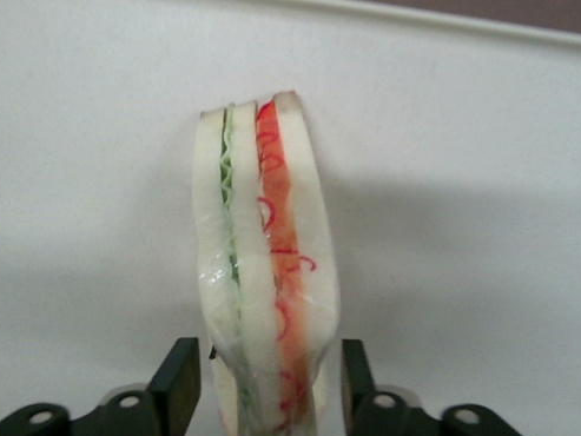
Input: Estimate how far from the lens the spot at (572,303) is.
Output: About 23.5cm
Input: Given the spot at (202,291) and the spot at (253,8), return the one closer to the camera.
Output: The spot at (202,291)
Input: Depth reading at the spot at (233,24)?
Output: About 20.4cm
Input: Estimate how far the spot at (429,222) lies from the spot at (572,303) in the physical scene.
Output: About 9.1cm
